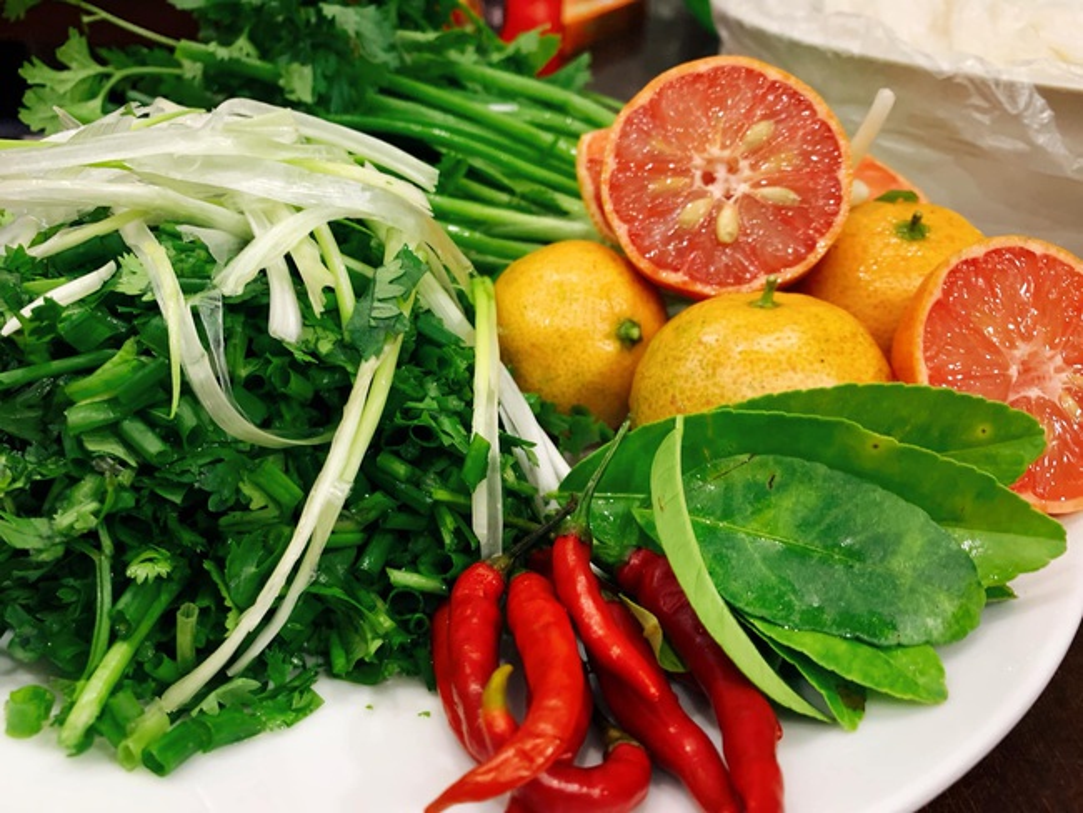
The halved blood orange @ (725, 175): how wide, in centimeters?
5.1 cm
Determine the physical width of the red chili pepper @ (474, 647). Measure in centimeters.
1.1 cm
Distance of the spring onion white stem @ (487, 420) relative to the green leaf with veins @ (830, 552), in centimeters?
6.8 cm
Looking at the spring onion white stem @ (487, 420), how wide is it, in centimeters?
0.4 cm
